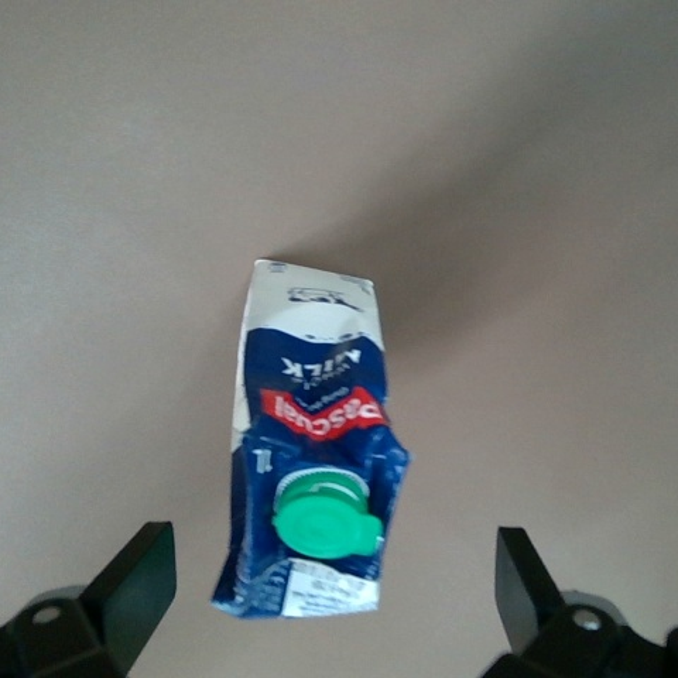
The green cap seen at x=324, y=521: how far in front of the fingers, along the direction the hand points in centimeters?
1.5 cm
